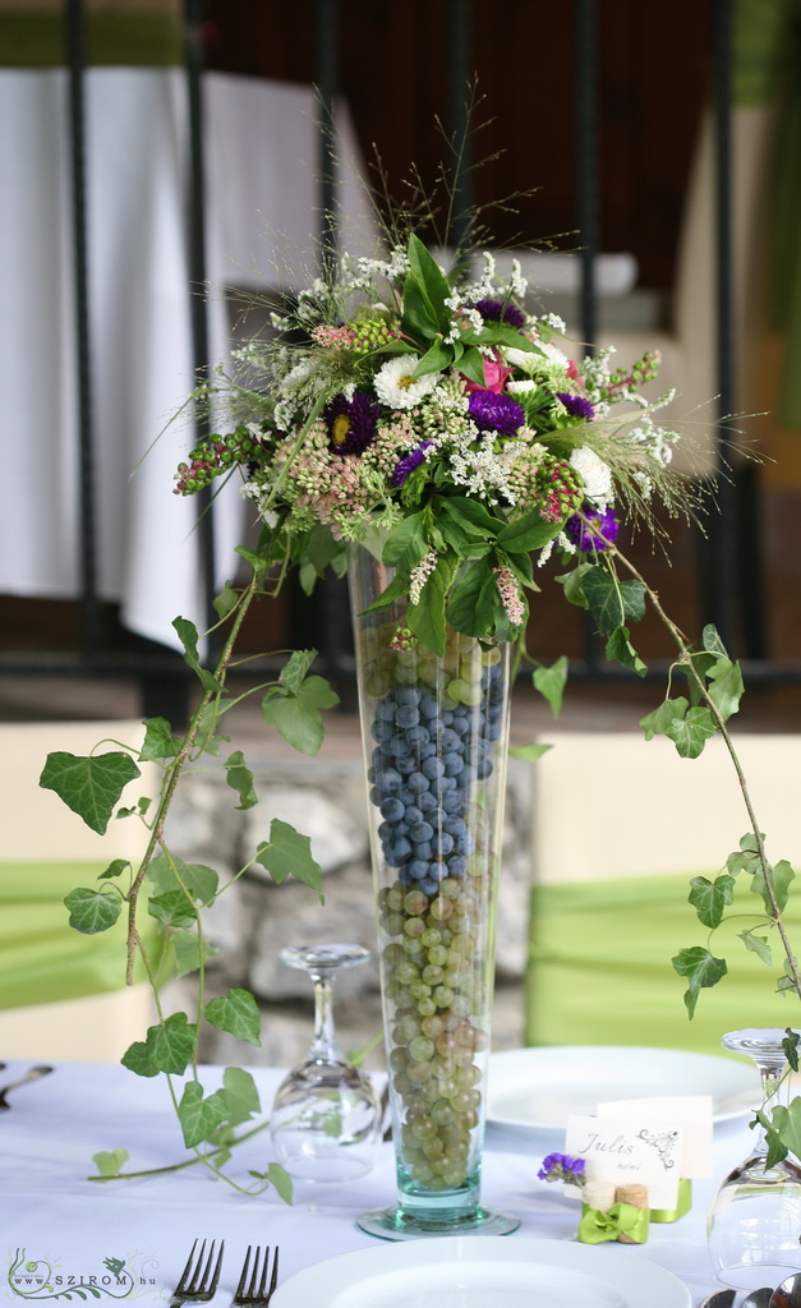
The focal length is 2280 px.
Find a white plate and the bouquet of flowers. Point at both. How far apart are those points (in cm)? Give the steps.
White plate: pixel (607, 1079), depth ≈ 202.1 cm
Bouquet of flowers: pixel (438, 441), depth ≈ 159.0 cm
Offset across the image ≈ 54.8 cm
Depth offset = 202.1 - 159.0 = 43.1 cm
Total distance = √(offset across the image² + depth offset²) = √(54.8² + 43.1²) = 69.7 cm
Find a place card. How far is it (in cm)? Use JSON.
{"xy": [629, 1154], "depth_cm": 167.8}
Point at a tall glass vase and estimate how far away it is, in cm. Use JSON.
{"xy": [432, 896], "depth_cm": 164.6}
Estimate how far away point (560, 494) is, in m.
1.57
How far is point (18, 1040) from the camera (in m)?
2.58
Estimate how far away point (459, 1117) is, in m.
1.66
